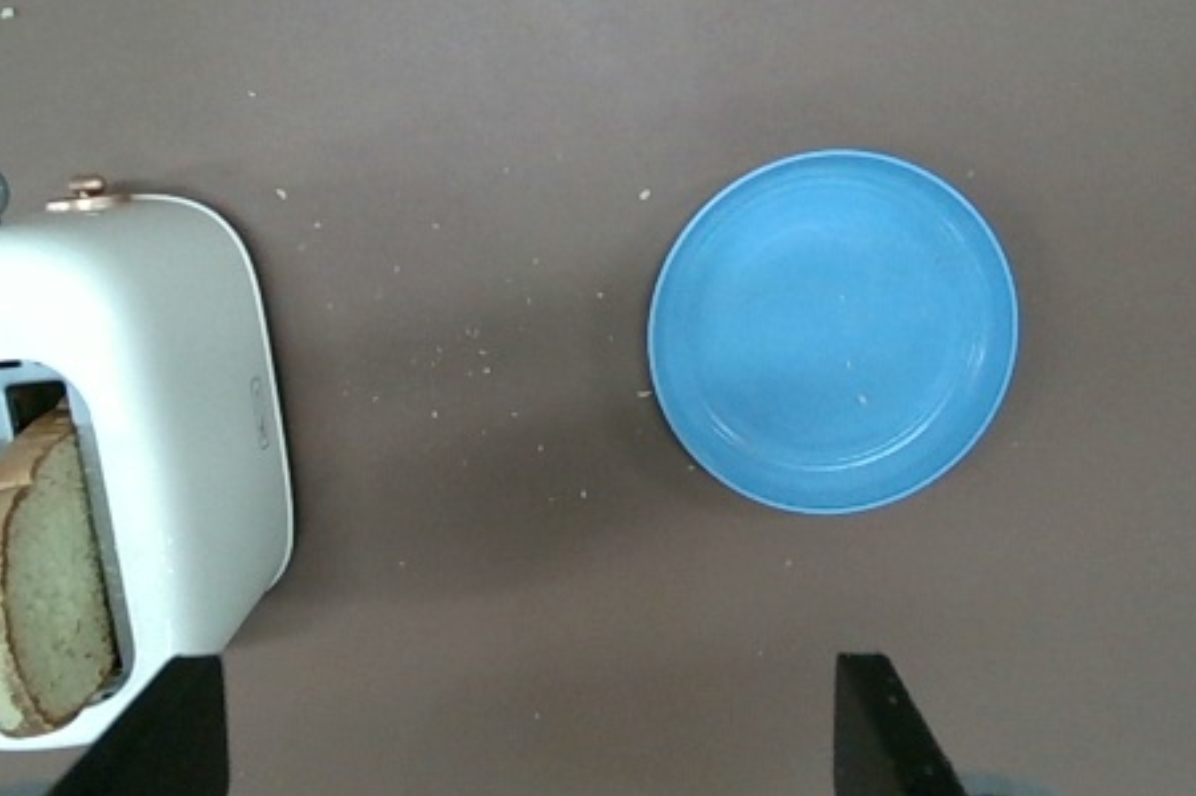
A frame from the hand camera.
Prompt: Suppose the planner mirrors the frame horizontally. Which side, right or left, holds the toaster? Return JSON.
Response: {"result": "right"}

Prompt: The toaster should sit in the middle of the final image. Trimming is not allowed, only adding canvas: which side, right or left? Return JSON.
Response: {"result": "left"}

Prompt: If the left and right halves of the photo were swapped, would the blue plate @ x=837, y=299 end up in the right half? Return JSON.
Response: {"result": "no"}

